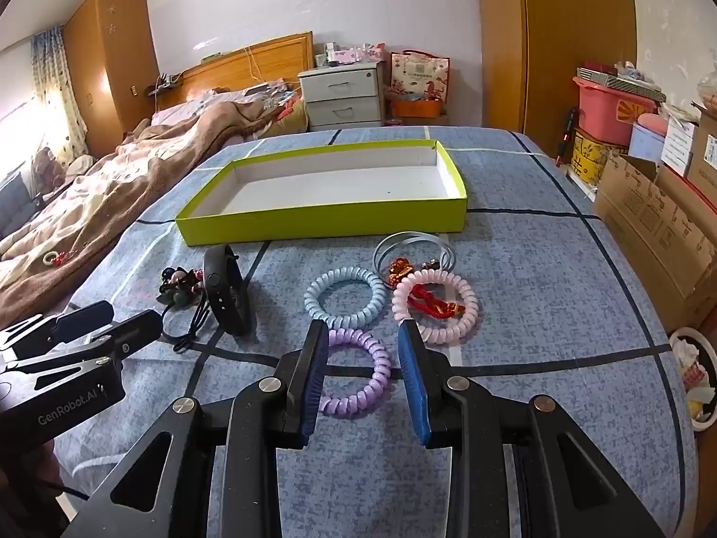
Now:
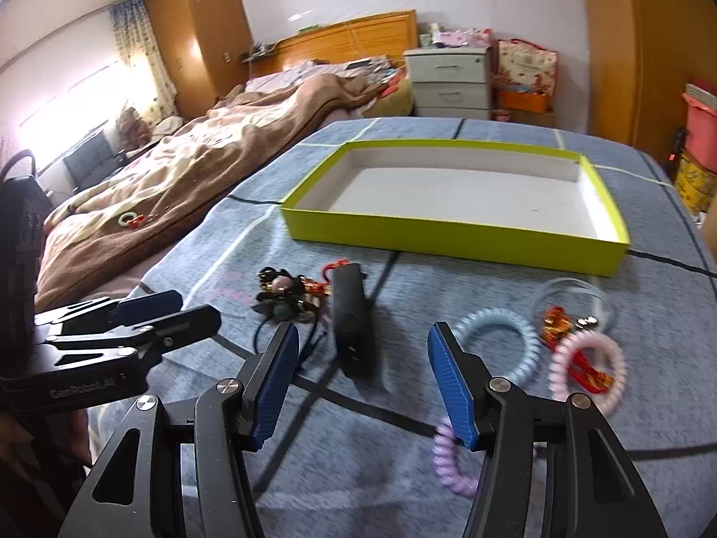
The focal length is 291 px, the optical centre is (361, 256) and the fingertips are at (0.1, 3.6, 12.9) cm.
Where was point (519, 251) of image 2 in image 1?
[364, 222]
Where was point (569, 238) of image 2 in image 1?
[410, 202]
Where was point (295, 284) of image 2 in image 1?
[187, 275]
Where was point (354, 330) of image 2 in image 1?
[213, 285]
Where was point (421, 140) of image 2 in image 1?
[297, 151]
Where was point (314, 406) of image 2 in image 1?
[206, 362]
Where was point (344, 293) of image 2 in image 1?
[212, 266]
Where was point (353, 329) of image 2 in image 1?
[212, 285]
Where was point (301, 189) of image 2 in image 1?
[192, 204]
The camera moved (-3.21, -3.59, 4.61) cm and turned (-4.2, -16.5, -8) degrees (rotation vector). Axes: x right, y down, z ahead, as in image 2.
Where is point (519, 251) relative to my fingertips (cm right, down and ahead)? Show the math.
Match in image 1: (364, 222)
Lens distortion: too large to triangulate
Estimated depth ≈ 17.6 cm
Right of the camera ≈ 10.7 cm
Down from the camera ≈ -0.3 cm
From the fingertips = (right, down, depth) − fingertips = (10.7, -0.3, 17.6) − (0.1, 3.6, 12.9) = (10.6, -3.9, 4.7) cm
If I closed now, would that point be between the fingertips? no
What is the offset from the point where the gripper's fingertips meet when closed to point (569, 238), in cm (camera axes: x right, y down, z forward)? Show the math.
Match in image 1: (410, 202)
Lens distortion: too large to triangulate
Estimated depth ≈ 15.1 cm
Right of the camera ≈ 13.4 cm
Down from the camera ≈ -1.2 cm
From the fingertips = (right, down, depth) − fingertips = (13.4, -1.2, 15.1) − (0.1, 3.6, 12.9) = (13.3, -4.8, 2.2) cm
If I closed now, would that point be between the fingertips? no
